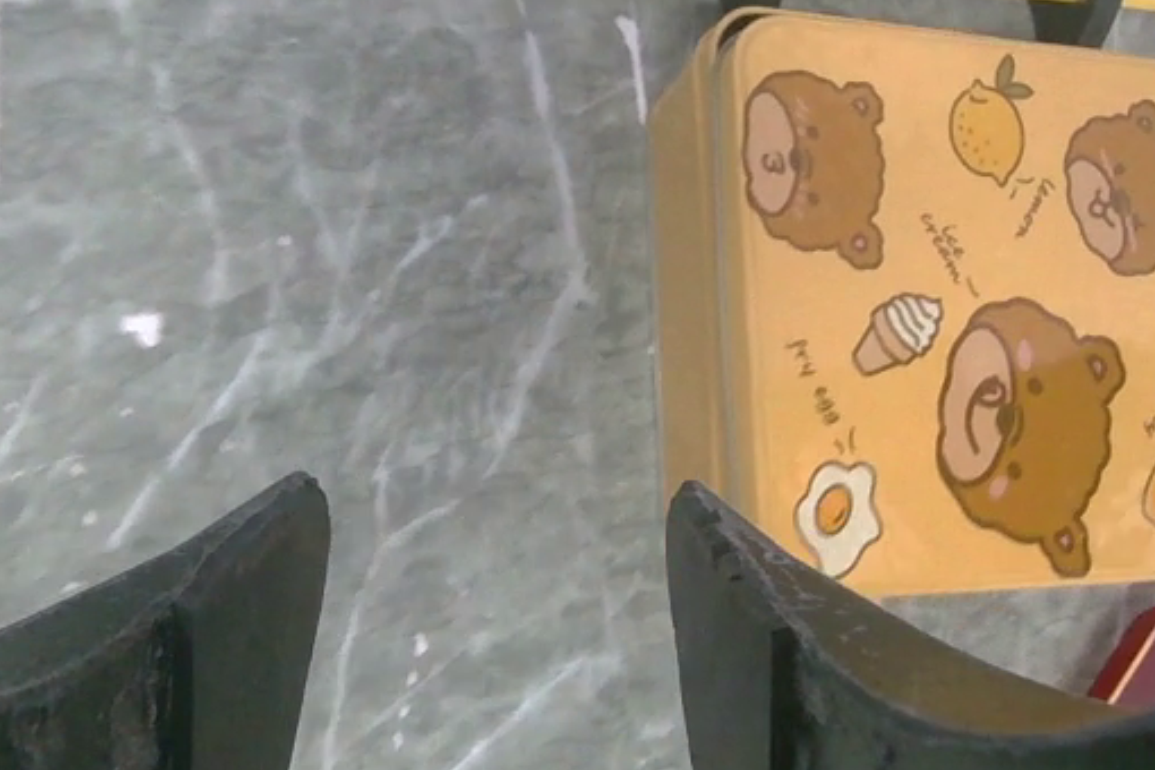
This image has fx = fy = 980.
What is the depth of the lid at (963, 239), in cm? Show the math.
Actual size ≈ 17.9 cm
Endpoints: (956, 35), (975, 587)
Size in the image = √((975 - 956)² + (587 - 35)²) = 552 px
Distance = focal length · actual size / size in the image = 980 · 17.9 / 552 = 31.8 cm
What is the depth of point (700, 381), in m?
0.317
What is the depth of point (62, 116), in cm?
31.6
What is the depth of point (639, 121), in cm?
36.7
